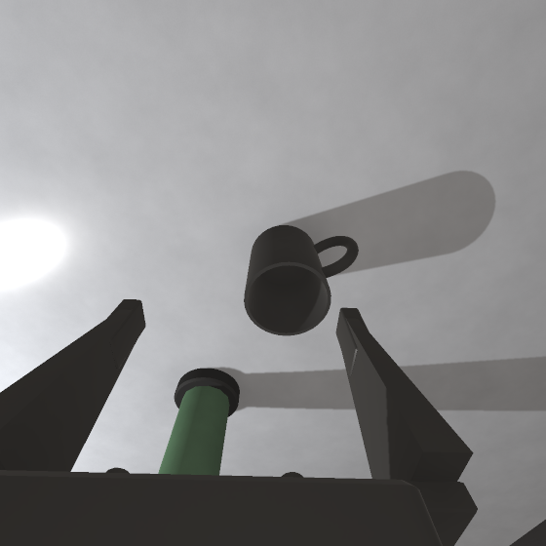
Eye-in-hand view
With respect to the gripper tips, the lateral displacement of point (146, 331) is one hundred forty-six millimetres to the left.
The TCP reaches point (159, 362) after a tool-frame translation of one hundred forty millimetres to the left, two hundred six millimetres down and one hundred ninety-one millimetres forward.
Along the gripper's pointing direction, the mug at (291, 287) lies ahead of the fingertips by one hundred seventy-five millimetres.
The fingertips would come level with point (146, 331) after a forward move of one hundred ninety millimetres.
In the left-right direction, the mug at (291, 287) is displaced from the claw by thirty-six millimetres to the right.
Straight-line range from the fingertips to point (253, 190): one hundred eighty-seven millimetres.
